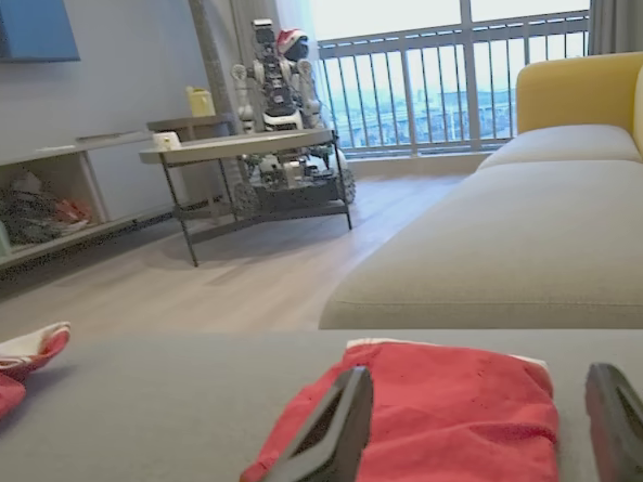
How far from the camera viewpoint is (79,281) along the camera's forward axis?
255.5cm

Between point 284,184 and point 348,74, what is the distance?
1533 mm

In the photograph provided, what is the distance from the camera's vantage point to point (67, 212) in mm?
2806

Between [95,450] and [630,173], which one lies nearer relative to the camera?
[95,450]

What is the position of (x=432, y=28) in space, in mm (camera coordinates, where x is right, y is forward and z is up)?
(805, 4079, 1526)

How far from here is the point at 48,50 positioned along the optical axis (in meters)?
3.016

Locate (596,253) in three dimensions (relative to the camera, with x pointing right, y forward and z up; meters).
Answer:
(0.384, 0.703, -0.010)

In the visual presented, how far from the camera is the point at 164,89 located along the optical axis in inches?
146.59

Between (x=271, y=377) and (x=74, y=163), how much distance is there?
258.1 centimetres

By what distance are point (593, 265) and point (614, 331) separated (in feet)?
0.797

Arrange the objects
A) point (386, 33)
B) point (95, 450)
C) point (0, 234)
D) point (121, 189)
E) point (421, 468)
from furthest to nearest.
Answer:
point (386, 33), point (121, 189), point (0, 234), point (95, 450), point (421, 468)

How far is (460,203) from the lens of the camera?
3.694ft

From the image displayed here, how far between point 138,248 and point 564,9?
120.20 inches

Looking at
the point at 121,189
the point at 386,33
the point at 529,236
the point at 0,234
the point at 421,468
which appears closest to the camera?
the point at 421,468

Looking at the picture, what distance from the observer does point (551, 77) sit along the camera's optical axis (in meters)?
2.752

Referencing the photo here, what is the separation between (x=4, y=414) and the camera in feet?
1.691

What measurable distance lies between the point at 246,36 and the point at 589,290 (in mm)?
4022

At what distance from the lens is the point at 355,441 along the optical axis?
9.5 centimetres

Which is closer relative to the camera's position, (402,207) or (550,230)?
(550,230)

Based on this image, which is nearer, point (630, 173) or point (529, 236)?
point (529, 236)

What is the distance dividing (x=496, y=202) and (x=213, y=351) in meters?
0.730

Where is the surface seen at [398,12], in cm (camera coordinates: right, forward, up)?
(57.8, 419.8, 165.3)

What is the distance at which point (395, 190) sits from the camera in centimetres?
364.6
